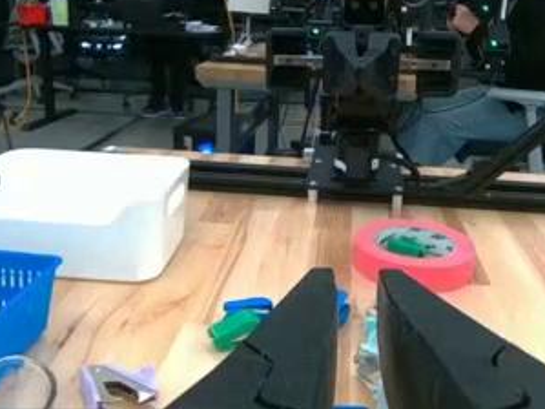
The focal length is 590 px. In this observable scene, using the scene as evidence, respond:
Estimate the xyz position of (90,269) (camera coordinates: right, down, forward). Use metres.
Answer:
(-0.160, 0.057, 0.530)

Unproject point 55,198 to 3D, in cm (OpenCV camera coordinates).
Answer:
(-23.0, -0.7, 63.9)

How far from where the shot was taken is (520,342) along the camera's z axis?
45.5cm

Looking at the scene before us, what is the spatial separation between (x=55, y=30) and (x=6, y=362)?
13.321 feet

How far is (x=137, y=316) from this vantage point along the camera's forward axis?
1.579 feet

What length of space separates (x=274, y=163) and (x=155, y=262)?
1.283 feet

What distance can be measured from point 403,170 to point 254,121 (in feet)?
6.332

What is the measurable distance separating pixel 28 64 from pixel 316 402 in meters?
4.626

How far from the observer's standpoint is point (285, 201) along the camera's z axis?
2.448ft

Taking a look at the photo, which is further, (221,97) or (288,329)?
(221,97)

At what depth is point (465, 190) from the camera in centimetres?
74.5

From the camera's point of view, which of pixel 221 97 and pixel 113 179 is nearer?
pixel 113 179

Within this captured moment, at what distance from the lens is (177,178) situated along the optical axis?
1.845 ft

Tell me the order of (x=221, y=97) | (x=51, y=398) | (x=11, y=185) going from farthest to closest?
(x=221, y=97) → (x=11, y=185) → (x=51, y=398)

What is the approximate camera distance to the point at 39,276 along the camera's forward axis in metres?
0.418

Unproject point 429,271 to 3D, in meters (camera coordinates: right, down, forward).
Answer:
(0.141, 0.060, 0.524)

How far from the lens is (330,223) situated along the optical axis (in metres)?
0.682

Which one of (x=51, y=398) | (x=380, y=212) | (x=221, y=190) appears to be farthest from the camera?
(x=221, y=190)

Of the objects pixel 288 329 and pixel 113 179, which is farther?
pixel 113 179

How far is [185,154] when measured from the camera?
36.36 inches

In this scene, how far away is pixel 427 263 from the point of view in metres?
0.530

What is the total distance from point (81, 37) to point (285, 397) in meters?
4.343

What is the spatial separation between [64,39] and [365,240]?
4097mm
